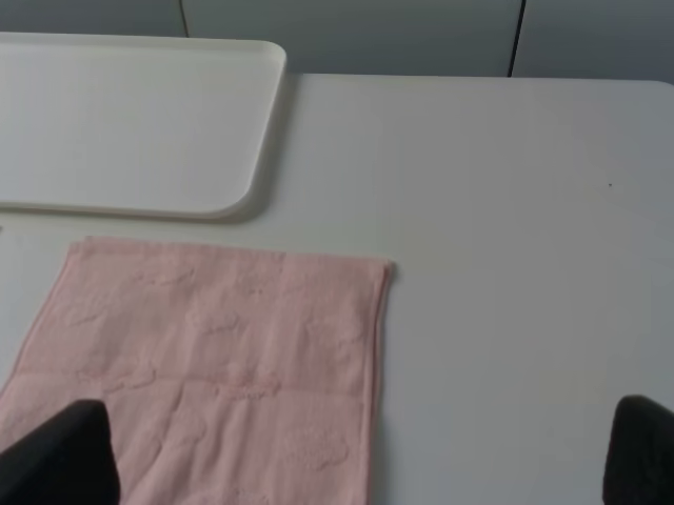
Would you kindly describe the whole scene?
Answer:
A pink towel lies folded on a white tabletop, with a shallow white tray behind it on the left. The right side of the table is mostly empty, and grey panels can be seen at the back. Two dark gripper fingers show at the lower corners of the view.
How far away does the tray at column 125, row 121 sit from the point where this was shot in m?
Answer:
0.593
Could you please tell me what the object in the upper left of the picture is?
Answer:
It is a shallow white tray with rounded corners.
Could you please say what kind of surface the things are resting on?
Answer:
They are resting on a plain, smooth, white or light grey tabletop.
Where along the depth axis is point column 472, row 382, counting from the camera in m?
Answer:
0.416
